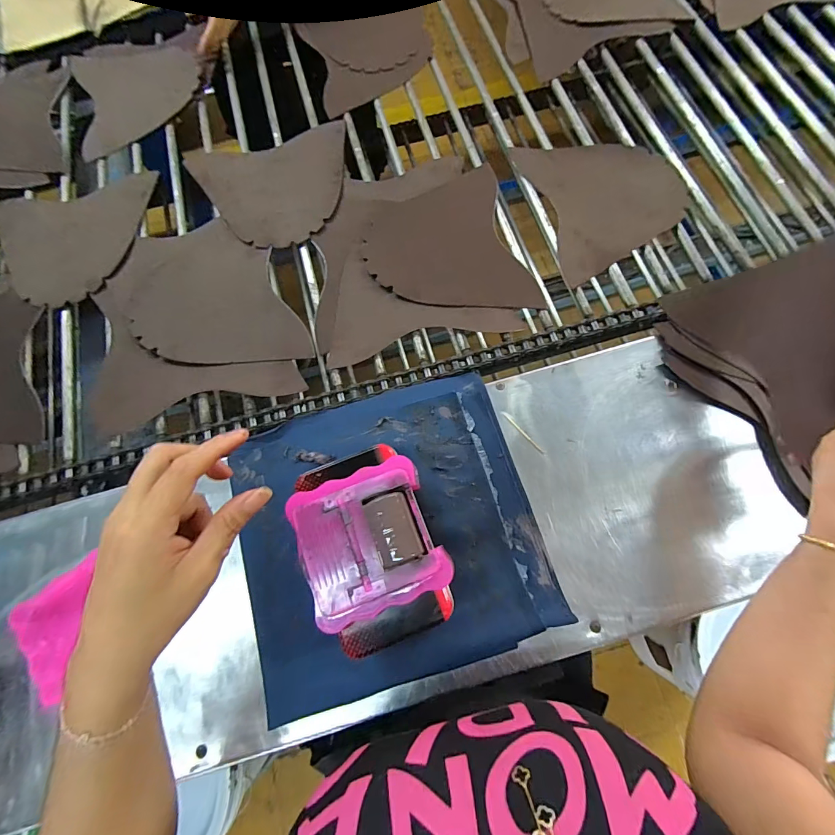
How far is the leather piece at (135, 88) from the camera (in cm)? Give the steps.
Opposite edges: (77, 82), (201, 60)
Physical span ≈ 21.5 cm
Apparent span = √((201 − 77)² + (82 − 60)²) = 126 px
Focal length ≈ 400 px
Depth = focal length × physical span ÷ apparent span = 400 × 21.5 ÷ 126 = 68.3 cm
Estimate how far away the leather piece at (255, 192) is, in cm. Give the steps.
Opposite edges: (184, 161), (344, 162)
Physical span ≈ 24.1 cm
Apparent span = √((344 − 184)² + (162 − 161)²) = 160 px
Depth = focal length × physical span ÷ apparent span = 400 × 24.1 ÷ 160 = 60.2 cm
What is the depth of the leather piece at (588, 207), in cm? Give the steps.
Opposite edges: (511, 148), (574, 289)
Physical span ≈ 22.2 cm
Apparent span = √((574 − 511)² + (289 − 148)²) = 154 px
Depth = focal length × physical span ÷ apparent span = 400 × 22.2 ÷ 154 = 57.7 cm
